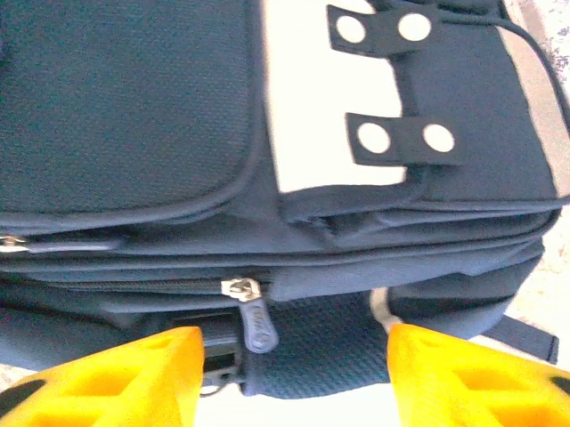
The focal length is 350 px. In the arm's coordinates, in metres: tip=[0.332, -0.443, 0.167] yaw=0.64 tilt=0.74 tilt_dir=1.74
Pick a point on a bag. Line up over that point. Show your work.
Bag: at (134, 115)
Going straight down, the gripper lands at: (228, 318)
Error right in the picture ≈ -0.047 m
Error up in the picture ≈ 0.077 m
Picture right, in the arm's axes = (cos(yaw), sin(yaw)) = (cos(0.64), sin(0.64)) = (0.802, 0.597)
Picture up, in the arm's axes = (-sin(yaw), cos(yaw)) = (-0.597, 0.802)
Move = error right × picture right + error up × picture up = -0.047 × (0.802, 0.597) + 0.077 × (-0.597, 0.802) = (-0.084, 0.034) m
Goal = tip + move = (0.332, -0.443) + (-0.084, 0.034) = (0.248, -0.409) m
Length of the move = √((-0.084)² + 0.034²) = 0.091 m
Lined up before the move (within 0.02 m)? 0.091 ≥ 0.02, so no
